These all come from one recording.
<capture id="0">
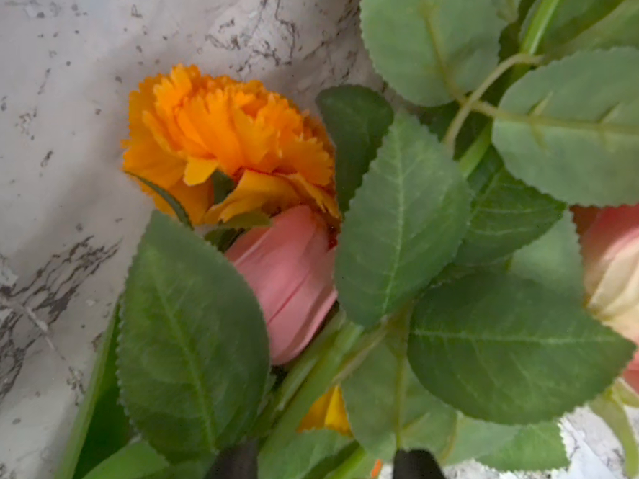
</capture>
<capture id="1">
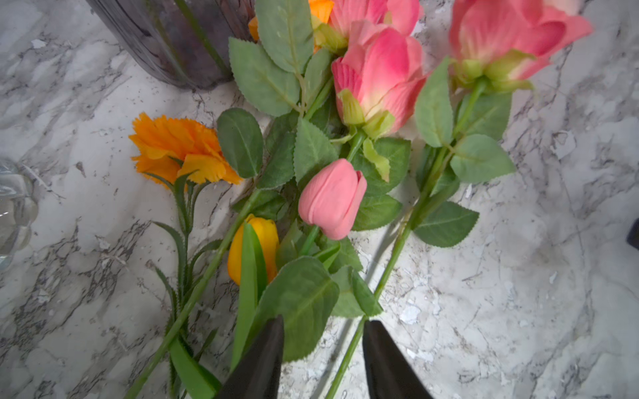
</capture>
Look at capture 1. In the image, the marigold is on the left.
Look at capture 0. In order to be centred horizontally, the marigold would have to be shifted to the right.
